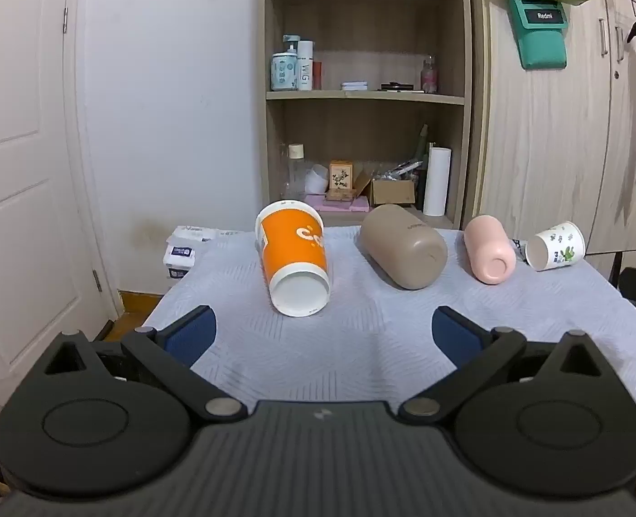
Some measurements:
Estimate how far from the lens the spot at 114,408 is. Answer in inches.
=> 2.2 in
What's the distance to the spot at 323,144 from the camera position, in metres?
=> 0.972 m
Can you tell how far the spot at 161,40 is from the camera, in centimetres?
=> 90.2 cm
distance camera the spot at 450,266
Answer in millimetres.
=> 419 mm
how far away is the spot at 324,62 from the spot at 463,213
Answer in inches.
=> 22.9 in
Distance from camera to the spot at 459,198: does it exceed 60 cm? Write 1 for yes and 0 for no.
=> 1
